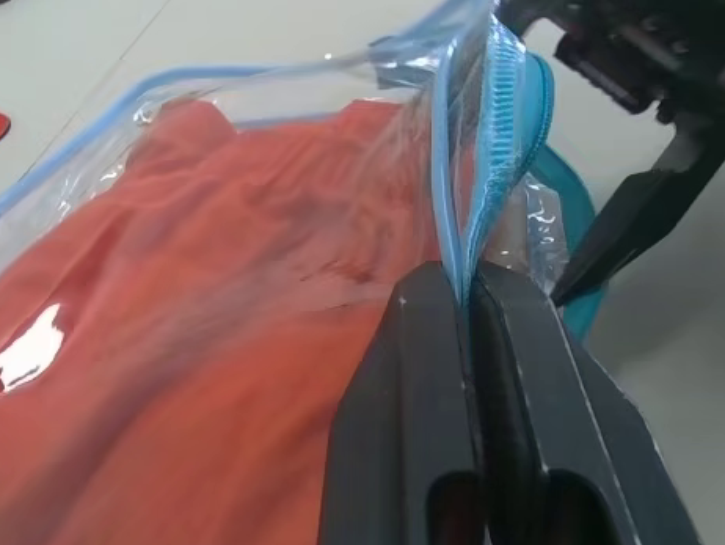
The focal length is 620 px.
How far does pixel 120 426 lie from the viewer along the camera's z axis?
0.163 m

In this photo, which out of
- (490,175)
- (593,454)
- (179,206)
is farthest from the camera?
(179,206)

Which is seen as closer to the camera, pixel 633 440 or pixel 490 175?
pixel 633 440

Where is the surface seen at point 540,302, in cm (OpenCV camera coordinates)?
(2.2, 0.4, 7.6)

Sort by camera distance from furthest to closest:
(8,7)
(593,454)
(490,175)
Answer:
(8,7), (490,175), (593,454)

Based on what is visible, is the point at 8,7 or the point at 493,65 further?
the point at 8,7

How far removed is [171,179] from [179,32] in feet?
0.693

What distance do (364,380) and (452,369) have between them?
10 mm

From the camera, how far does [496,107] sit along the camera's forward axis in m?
0.105

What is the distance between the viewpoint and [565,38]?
7.32 inches

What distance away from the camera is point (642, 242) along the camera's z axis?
0.184 metres

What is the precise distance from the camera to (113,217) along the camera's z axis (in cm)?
24.0

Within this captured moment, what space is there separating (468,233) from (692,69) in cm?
11.0

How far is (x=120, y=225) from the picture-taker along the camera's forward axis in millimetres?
235

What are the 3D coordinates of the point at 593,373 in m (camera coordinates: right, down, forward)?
(0.025, 0.011, 0.066)

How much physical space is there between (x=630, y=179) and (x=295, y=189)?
0.122 metres

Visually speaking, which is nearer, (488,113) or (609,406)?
(609,406)

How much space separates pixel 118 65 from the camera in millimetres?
402

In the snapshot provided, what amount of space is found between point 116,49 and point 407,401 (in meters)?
0.429

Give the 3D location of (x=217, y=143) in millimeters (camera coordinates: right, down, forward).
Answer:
(-65, -58, 279)

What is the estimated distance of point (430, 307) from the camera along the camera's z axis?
74mm

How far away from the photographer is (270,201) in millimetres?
241

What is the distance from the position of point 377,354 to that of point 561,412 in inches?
0.84
